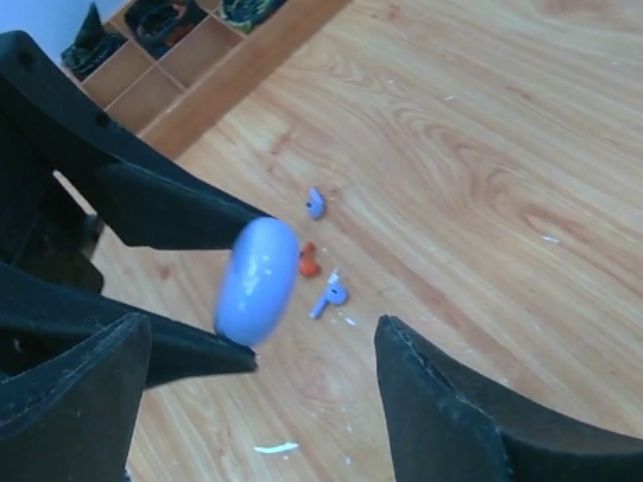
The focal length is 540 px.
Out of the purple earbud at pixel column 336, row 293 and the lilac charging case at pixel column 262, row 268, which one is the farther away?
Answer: purple earbud
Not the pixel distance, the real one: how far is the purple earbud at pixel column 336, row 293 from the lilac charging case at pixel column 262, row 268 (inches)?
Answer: 9.4
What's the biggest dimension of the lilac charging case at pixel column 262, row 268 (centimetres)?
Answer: 4.5
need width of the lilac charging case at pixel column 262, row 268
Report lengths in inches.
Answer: 0.9
